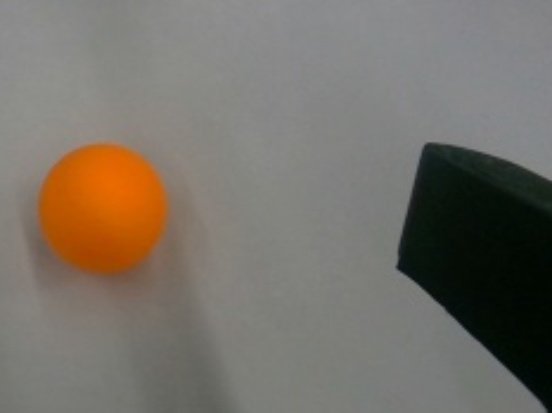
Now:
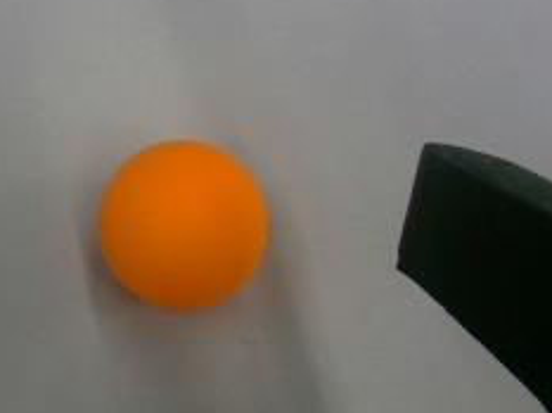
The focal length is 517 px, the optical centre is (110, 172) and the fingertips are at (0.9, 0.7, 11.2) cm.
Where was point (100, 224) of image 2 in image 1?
[41, 215]
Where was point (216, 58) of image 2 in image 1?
[130, 88]
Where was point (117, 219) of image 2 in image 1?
[53, 203]
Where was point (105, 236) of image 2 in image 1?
[46, 225]
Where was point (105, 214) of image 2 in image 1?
[44, 206]
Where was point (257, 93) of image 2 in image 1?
[162, 113]
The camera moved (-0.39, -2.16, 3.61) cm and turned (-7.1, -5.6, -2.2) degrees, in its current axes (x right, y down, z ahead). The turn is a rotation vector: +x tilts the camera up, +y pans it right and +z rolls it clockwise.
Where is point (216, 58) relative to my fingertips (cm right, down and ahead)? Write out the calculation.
In image 1: (130, 88)
Lens distortion: small
Without the rotation = (130, 88) rotated by (7.1, 5.6, 2.2) degrees = (187, 21)
Shift in y = 21 - 58 = -37 px
Pixels from centre = 21 - 172 = -151 px
Depth = (focal length * move down - pixels from centre * move ahead) / shift = (517 * (-2.16) - (-151) * 3.61) / (-37) = (-1116.72 - (-545.11)) / (-37) = -571.61 / (-37) = 15.4 cm
Right of the camera = (x - centre x) * depth / focal length = (216 - 110) * 15.4 / 517 = 3.2 cm
Down from the camera = (y - centre y) * depth / focal length = (58 - 172) * 15.4 / 517 = -3.4 cm
Offset = (right, down, depth) - fingertips = (3.2, -3.4, 15.4) - (0.9, 0.7, 11.2) = (2.3, -4.1, 4.2) cm
Between the fingers? no
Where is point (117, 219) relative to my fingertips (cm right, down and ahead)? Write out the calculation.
In image 1: (53, 203)
Lens distortion: small
Without the rotation = (53, 203) rotated by (7.1, 5.6, 2.2) degrees = (104, 138)
Shift in y = 138 - 219 = -81 px
Pixels from centre = 138 - 172 = -34 px
Depth = (focal length * move down - pixels from centre * move ahead) / shift = (517 * (-2.16) - (-34) * 3.61) / (-81) = (-1116.72 - (-122.74)) / (-81) = -993.98 / (-81) = 12.3 cm
Right of the camera = (x - centre x) * depth / focal length = (117 - 110) * 12.3 / 517 = 0.2 cm
Down from the camera = (y - centre y) * depth / focal length = (219 - 172) * 12.3 / 517 = 1.1 cm
Offset = (right, down, depth) - fingertips = (0.2, 1.1, 12.3) - (0.9, 0.7, 11.2) = (-0.7, 0.4, 1.1) cm
Between the fingers? maybe
